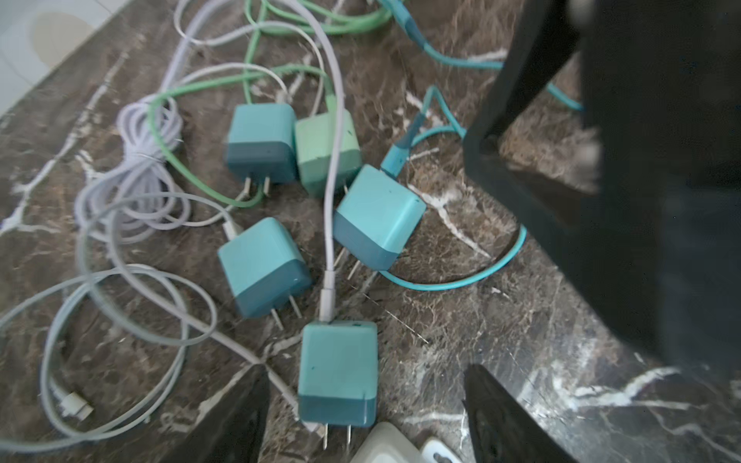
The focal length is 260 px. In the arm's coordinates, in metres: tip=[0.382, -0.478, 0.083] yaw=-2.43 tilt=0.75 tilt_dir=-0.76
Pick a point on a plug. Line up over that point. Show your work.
Plug: at (339, 372)
Going straight down, the gripper lands at: (372, 360)
Error right in the picture ≈ -0.017 m
Error up in the picture ≈ -0.006 m
Picture right, in the arm's axes = (cos(yaw), sin(yaw)) = (cos(-2.43), sin(-2.43)) = (-0.757, -0.653)
Picture up, in the arm's axes = (-sin(yaw), cos(yaw)) = (0.653, -0.757)
Move = error right × picture right + error up × picture up = -0.017 × (-0.757, -0.653) + (-0.006) × (0.653, -0.757) = (0.009, 0.016) m
New position = tip + move = (0.382, -0.478) + (0.009, 0.016) = (0.391, -0.462) m
Length of the move = √(0.009² + 0.016²) = 0.018 m
Lined up to begin with (within 0.02 m)? 0.018 < 0.02, so yes
